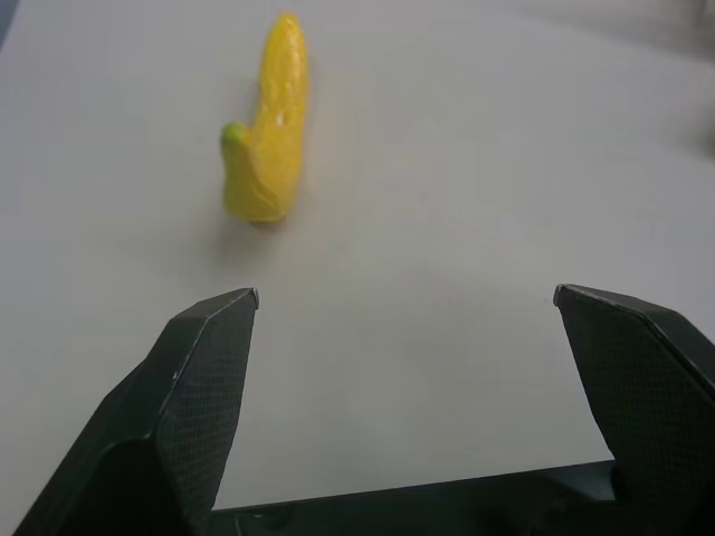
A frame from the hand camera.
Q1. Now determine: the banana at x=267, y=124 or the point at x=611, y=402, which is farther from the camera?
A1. The banana at x=267, y=124

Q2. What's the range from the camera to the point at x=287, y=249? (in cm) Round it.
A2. 21 centimetres

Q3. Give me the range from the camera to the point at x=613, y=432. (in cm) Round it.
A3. 8 centimetres

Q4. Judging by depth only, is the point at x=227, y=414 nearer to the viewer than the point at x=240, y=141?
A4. Yes

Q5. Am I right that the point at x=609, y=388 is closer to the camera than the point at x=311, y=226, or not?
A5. Yes

